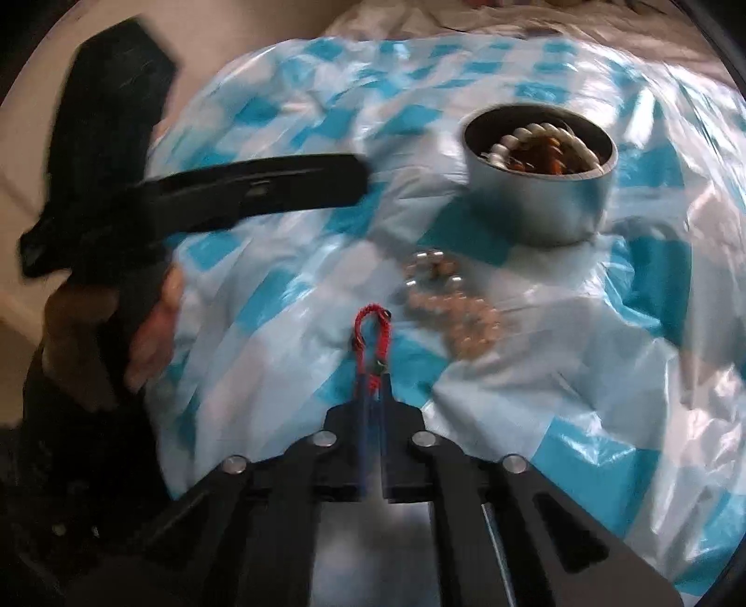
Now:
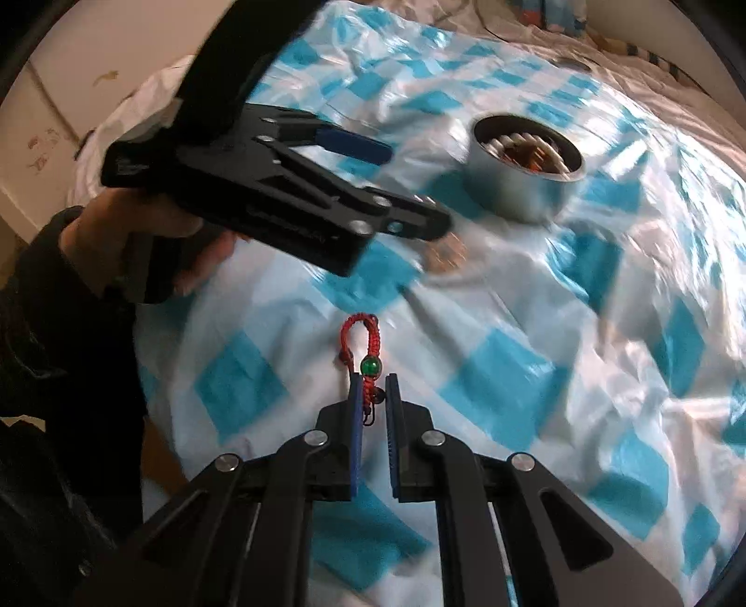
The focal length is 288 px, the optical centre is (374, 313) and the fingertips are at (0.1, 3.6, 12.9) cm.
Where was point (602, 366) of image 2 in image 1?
[692, 424]
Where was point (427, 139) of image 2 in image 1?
[415, 167]
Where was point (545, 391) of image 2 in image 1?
[627, 491]
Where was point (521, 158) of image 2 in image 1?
[534, 156]
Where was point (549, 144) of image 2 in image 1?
[563, 128]
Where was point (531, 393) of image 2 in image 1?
[611, 497]
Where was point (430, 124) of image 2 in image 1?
[414, 148]
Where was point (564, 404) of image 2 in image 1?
[651, 507]
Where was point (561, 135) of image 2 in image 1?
[569, 112]
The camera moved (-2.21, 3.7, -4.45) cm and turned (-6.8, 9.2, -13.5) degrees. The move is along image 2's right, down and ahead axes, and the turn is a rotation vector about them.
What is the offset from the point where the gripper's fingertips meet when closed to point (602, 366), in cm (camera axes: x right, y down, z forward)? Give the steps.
In image 1: (692, 424)
Lens distortion: too large to triangulate
Estimated depth: about 12.1 cm
Right of the camera: about 12.8 cm
Down from the camera: about 3.0 cm
From the fingertips = (right, down, depth) - fingertips = (12.8, 3.0, 12.1) - (0.1, 3.6, 12.9) = (12.7, -0.6, -0.8) cm
If I closed now, would that point be between the fingertips? no
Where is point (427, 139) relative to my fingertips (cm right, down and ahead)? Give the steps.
In image 1: (415, 167)
Lens distortion: too large to triangulate
Estimated depth: about 23.8 cm
Right of the camera: about 5.1 cm
Down from the camera: about -16.7 cm
From the fingertips = (right, down, depth) - fingertips = (5.1, -16.7, 23.8) - (0.1, 3.6, 12.9) = (5.0, -20.3, 10.9) cm
If I closed now, would that point be between the fingertips? no
